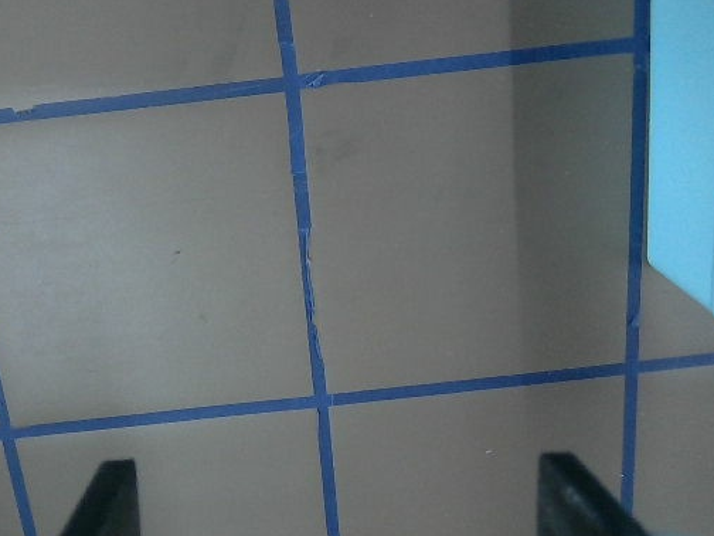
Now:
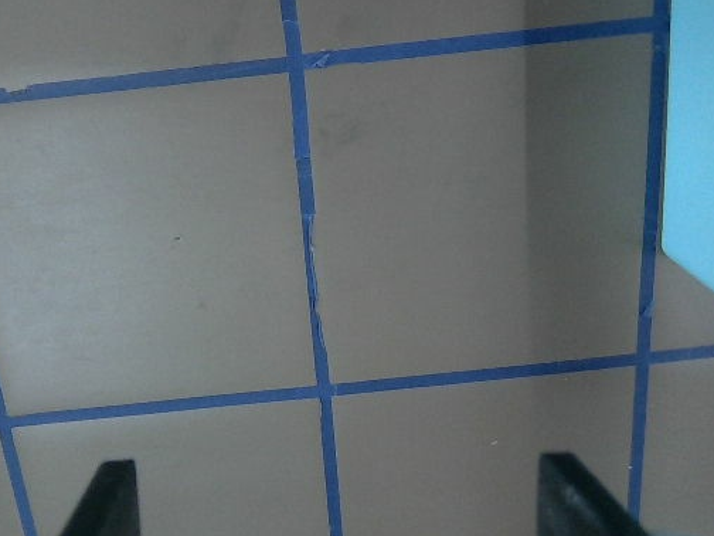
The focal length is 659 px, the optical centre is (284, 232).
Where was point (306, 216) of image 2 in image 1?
[303, 230]
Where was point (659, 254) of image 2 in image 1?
[645, 266]
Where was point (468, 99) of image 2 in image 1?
[458, 117]
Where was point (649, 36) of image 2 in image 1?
[630, 56]
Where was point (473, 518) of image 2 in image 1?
[469, 527]
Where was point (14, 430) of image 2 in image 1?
[18, 441]
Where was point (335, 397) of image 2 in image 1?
[332, 407]
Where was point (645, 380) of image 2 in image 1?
[634, 389]
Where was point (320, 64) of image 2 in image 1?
[315, 84]
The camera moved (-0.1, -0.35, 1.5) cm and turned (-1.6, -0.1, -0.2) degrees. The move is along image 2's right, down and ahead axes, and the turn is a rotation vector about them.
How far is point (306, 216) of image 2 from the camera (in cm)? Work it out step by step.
Same point in image 1: (303, 230)
Lens distortion: small
Corrected for the turn = (303, 230) rotated by (1.6, 0.1, 0.2) degrees = (304, 212)
Parallax in y = 212 - 216 = -4 px, too small to triangulate
Depth by eye: about 46.1 cm
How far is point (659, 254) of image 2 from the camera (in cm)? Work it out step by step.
Same point in image 1: (645, 266)
Lens distortion: small
Corrected for the turn = (645, 266) rotated by (1.6, 0.1, 0.2) degrees = (646, 249)
Parallax in x = 646 - 659 = -13 px
Pixels from centre = 646 - 284 = 362 px
Depth = (focal length * move right - pixels from centre * move ahead) / parallax = (659 * (-0.1) - 362 * 1.5) / (-13) = (-65.9 - 543) / (-13) = -608.9 / (-13) = 46.8 cm
